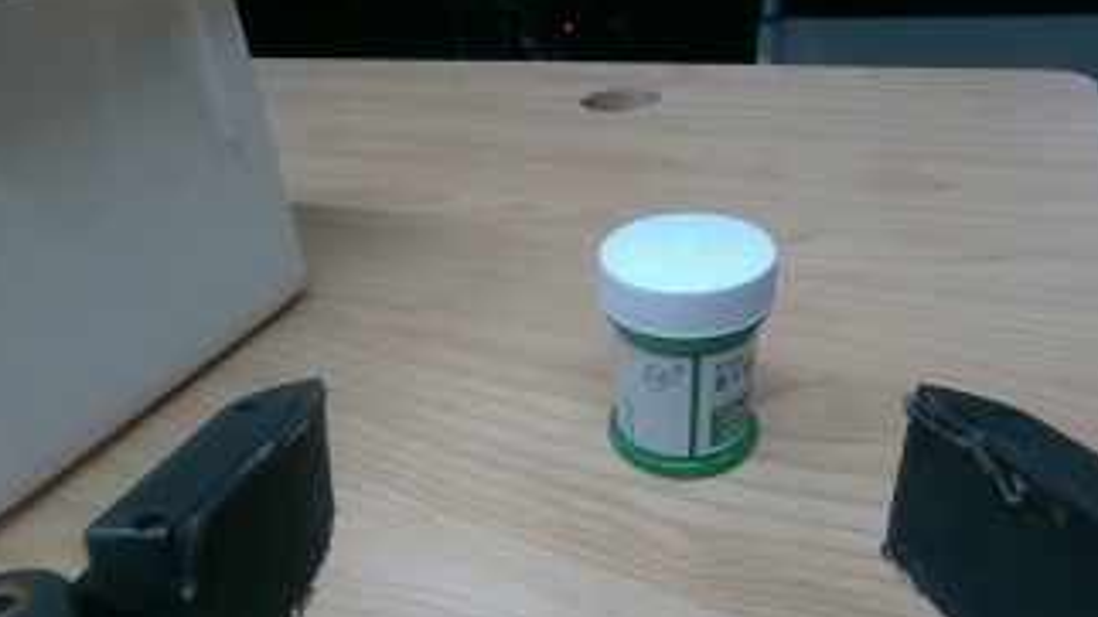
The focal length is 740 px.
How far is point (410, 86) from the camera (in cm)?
53.9
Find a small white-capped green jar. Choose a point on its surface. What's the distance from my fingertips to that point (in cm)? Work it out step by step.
Where the fingertips would meet: pixel (596, 434), depth ≈ 11.2 cm
Small white-capped green jar: pixel (687, 264), depth ≈ 16.4 cm
Forward = object depth − fingertip depth = 16.4 − 11.2 = 5.2 cm
Right of the fingertips ≈ 2.4 cm
Down from the fingertips ≈ -3.5 cm
Distance = √(forward² + right² + down²) = √(5.2² + 2.4² + (-3.5)²) = 6.7 cm
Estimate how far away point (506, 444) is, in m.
0.203
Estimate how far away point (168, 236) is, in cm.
22.3
